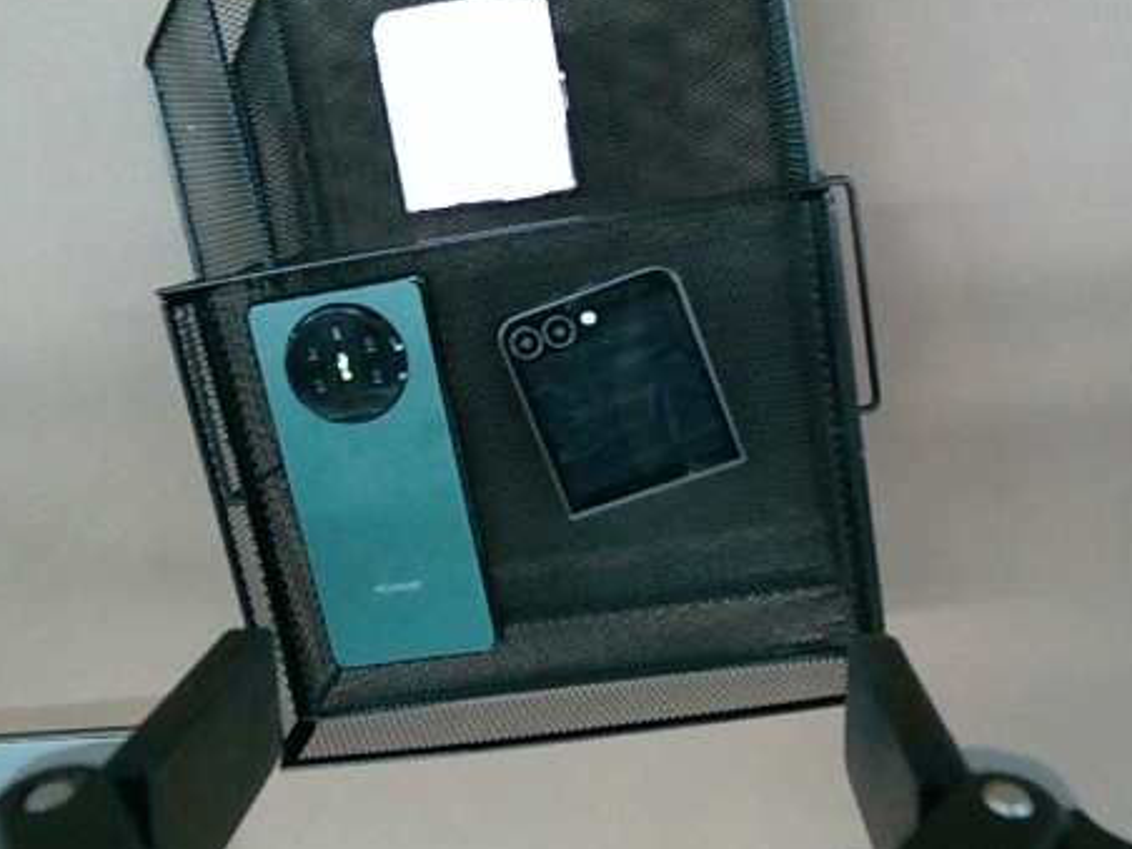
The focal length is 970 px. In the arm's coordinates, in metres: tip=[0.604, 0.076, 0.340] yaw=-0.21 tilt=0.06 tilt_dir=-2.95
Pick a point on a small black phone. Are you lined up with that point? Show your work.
Small black phone: pixel (619, 389)
Where the gripper would land: (632, 389)
Offset right in the picture ≈ -0.005 m
Offset up in the picture ≈ 0.000 m
Picture right, in the arm's axes = (cos(yaw), sin(yaw)) = (cos(-0.21), sin(-0.21)) = (0.978, -0.208)
Picture up, in the arm's axes = (-sin(yaw), cos(yaw)) = (0.208, 0.978)
Move = offset right × picture right + offset up × picture up = -0.005 × (0.978, -0.208) + 0.000 × (0.208, 0.978) = (-0.005, 0.001) m
Target = tip + move = (0.604, 0.076) + (-0.005, 0.001) = (0.599, 0.077) m
Distance to move = √((-0.005)² + 0.001²) = 0.005 m
Lined up (within 0.02 m)? 0.005 < 0.02, so yes
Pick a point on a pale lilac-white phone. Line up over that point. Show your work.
Pale lilac-white phone: pixel (479, 93)
Where the gripper would land: (632, 389)
Offset right in the picture ≈ -0.065 m
Offset up in the picture ≈ 0.114 m
Picture right, in the arm's axes = (cos(yaw), sin(yaw)) = (cos(-0.21), sin(-0.21)) = (0.978, -0.208)
Picture up, in the arm's axes = (-sin(yaw), cos(yaw)) = (0.208, 0.978)
Move = offset right × picture right + offset up × picture up = -0.065 × (0.978, -0.208) + 0.114 × (0.208, 0.978) = (-0.040, 0.125) m
Target = tip + move = (0.604, 0.076) + (-0.040, 0.125) = (0.564, 0.201) m
Distance to move = √((-0.040)² + 0.125²) = 0.131 m
Lined up before moving (within 0.02 m)? 0.131 ≥ 0.02, so no
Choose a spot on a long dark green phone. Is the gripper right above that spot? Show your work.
Long dark green phone: pixel (371, 469)
Where the gripper would land: (632, 389)
Offset right in the picture ≈ -0.103 m
Offset up in the picture ≈ -0.032 m
Picture right, in the arm's axes = (cos(yaw), sin(yaw)) = (cos(-0.21), sin(-0.21)) = (0.978, -0.208)
Picture up, in the arm's axes = (-sin(yaw), cos(yaw)) = (0.208, 0.978)
Move = offset right × picture right + offset up × picture up = -0.103 × (0.978, -0.208) + (-0.032) × (0.208, 0.978) = (-0.107, -0.010) m
Target = tip + move = (0.604, 0.076) + (-0.107, -0.010) = (0.497, 0.066) m
Distance to move = √((-0.107)² + (-0.010)²) = 0.107 m
Lined up (within 0.02 m)? 0.107 ≥ 0.02, so no
